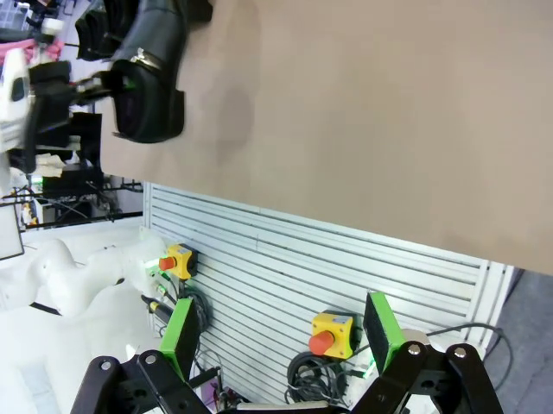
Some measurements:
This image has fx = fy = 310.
Question: What's the depth of the point at x=451, y=70 in this frame? No need to be exact.
Answer: About 32cm

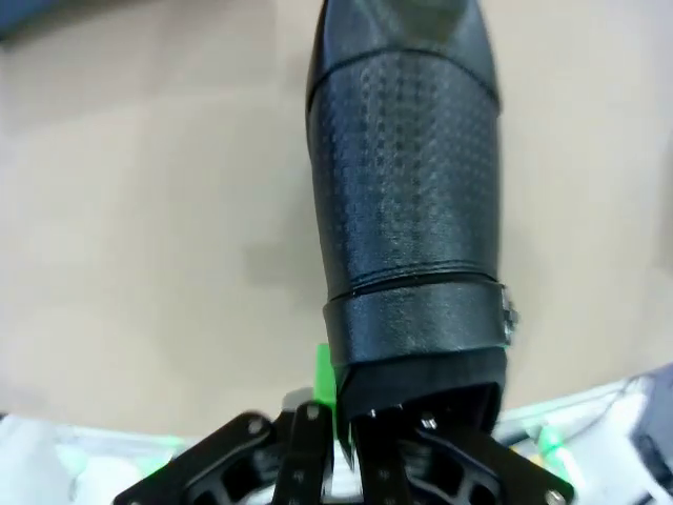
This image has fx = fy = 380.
Question: What's the depth of the point at x=635, y=107 in this frame? No need to be exact.
Answer: About 21cm

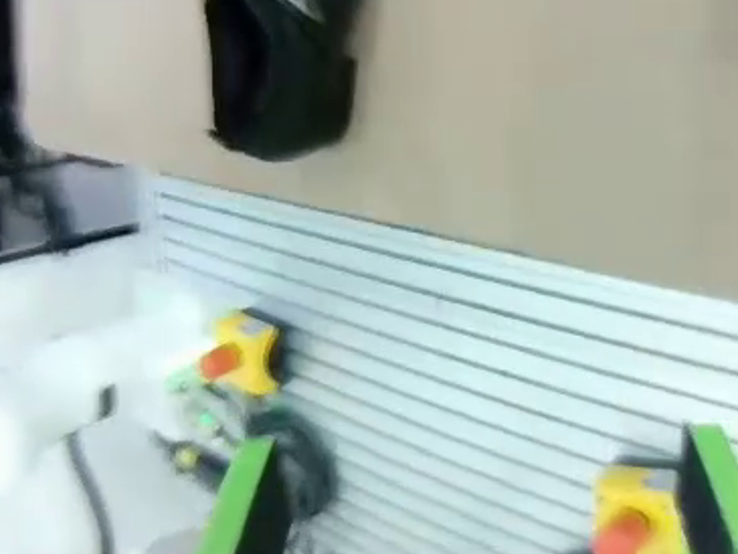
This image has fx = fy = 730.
Question: What's the depth of the point at x=342, y=185 in this frame? No need to be exact.
Answer: About 56cm

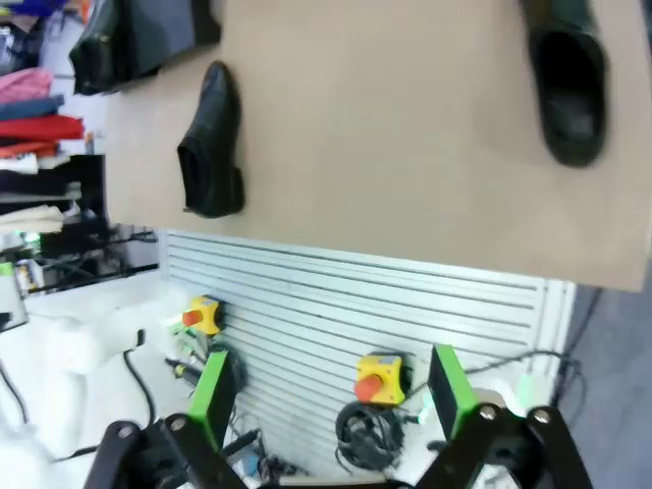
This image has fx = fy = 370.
Question: What's the depth of the point at x=144, y=254 in this frame? No need to be exact.
Answer: About 273cm

